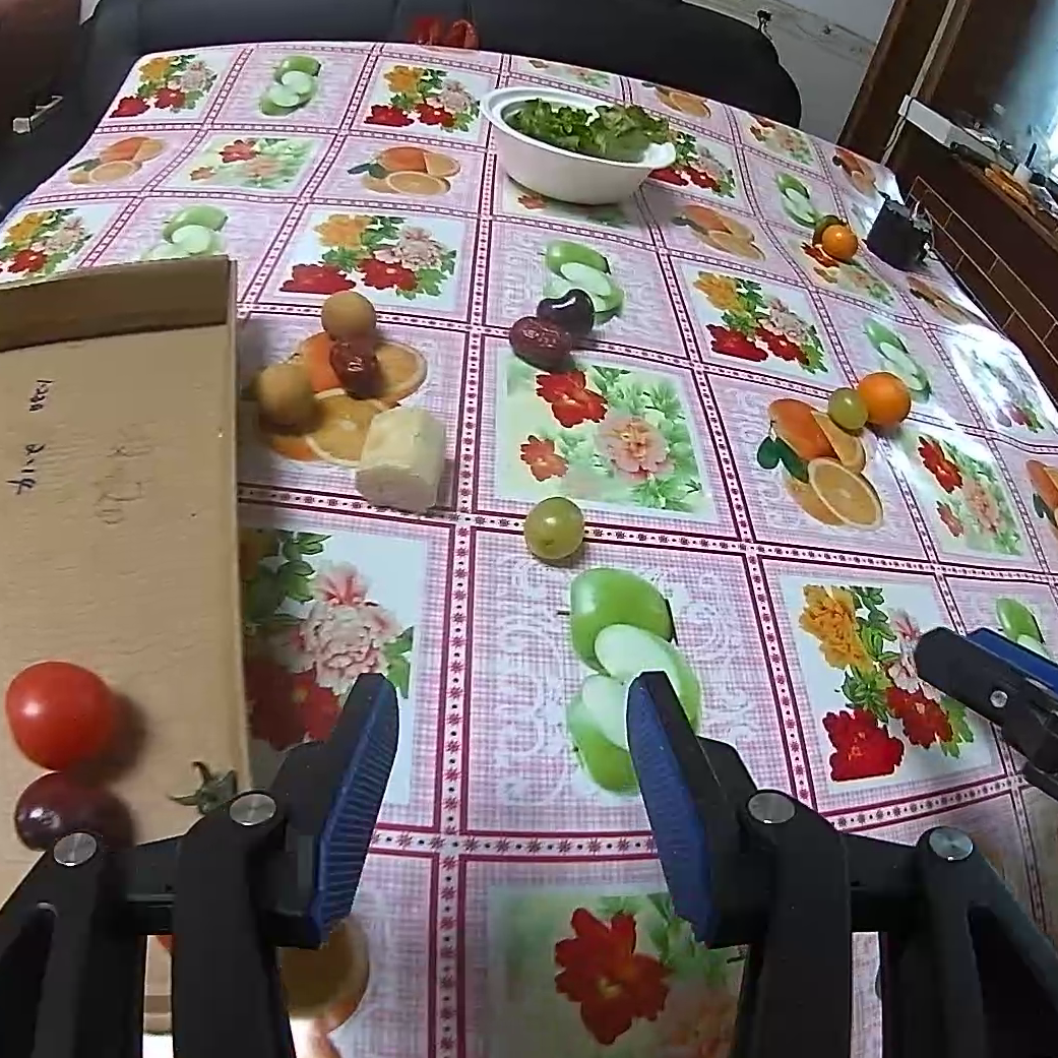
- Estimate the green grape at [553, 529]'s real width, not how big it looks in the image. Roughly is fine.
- 23 mm
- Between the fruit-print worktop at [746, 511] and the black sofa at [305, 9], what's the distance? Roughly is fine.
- 1520 mm
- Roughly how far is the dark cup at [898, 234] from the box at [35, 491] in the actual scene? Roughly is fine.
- 696 mm
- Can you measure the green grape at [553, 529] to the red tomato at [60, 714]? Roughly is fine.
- 175 mm
